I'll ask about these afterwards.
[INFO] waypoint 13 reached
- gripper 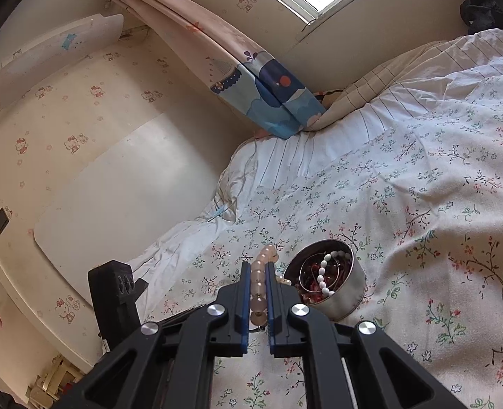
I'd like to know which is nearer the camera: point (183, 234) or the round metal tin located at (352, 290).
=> round metal tin located at (352, 290)
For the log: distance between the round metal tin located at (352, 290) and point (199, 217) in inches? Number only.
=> 31.7
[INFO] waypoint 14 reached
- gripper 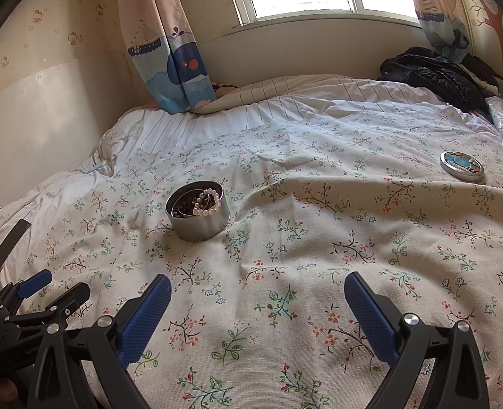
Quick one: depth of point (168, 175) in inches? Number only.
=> 20.7
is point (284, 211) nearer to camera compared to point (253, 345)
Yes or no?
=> No.
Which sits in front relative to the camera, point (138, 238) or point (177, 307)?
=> point (177, 307)
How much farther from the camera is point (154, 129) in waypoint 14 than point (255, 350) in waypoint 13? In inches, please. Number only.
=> 22.9
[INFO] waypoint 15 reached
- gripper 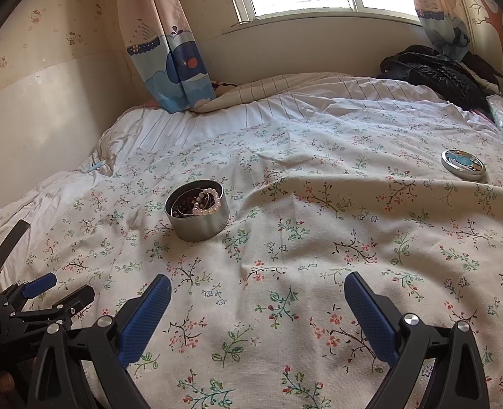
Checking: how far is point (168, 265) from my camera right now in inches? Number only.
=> 11.0
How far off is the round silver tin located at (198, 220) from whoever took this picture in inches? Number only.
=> 11.7
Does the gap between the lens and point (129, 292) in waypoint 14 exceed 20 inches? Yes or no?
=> No.
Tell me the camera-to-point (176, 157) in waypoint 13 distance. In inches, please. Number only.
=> 40.6
